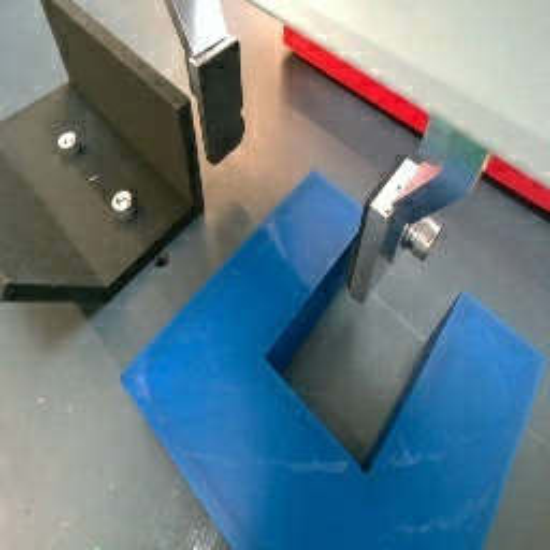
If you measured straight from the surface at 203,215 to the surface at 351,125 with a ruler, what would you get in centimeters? Estimated: 10.4 cm.
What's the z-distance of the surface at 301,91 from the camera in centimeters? Maybe 22.4 cm.
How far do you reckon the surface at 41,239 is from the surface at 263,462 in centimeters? Around 11.7 cm, point to point.
